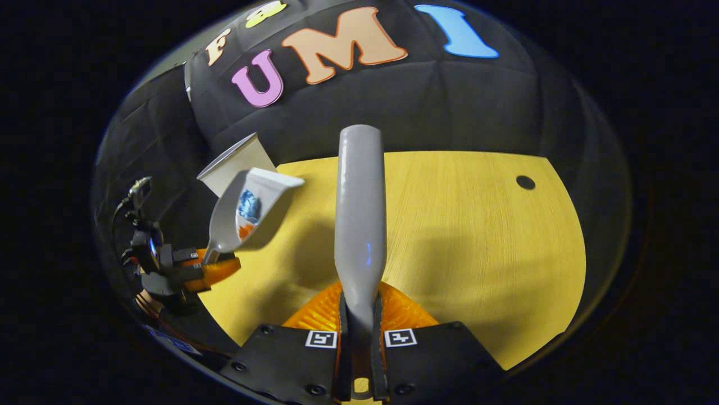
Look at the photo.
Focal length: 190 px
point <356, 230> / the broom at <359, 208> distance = 0.5 in
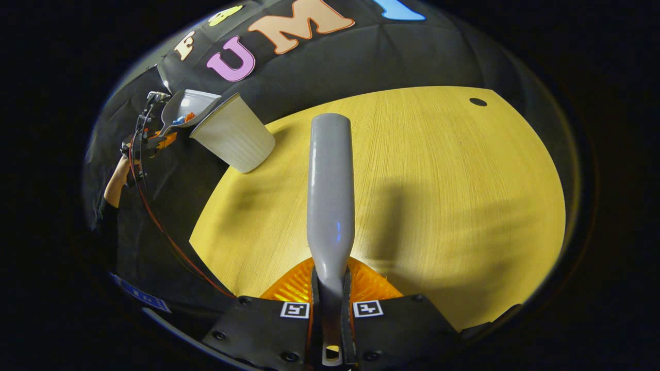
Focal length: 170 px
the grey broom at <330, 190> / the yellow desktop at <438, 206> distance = 5.9 in
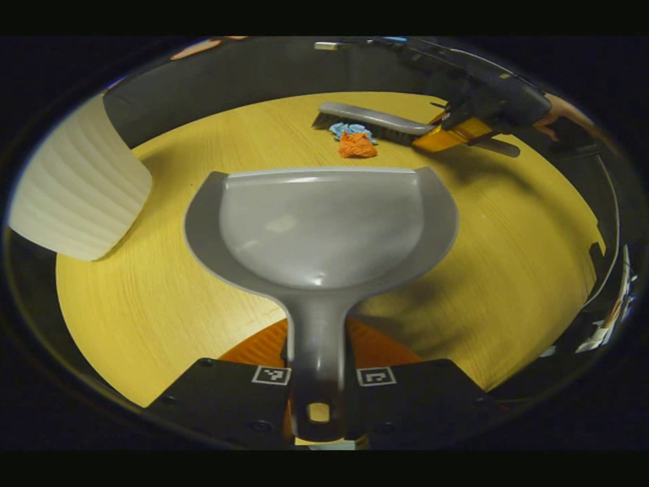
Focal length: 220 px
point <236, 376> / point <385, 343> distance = 3.1 in
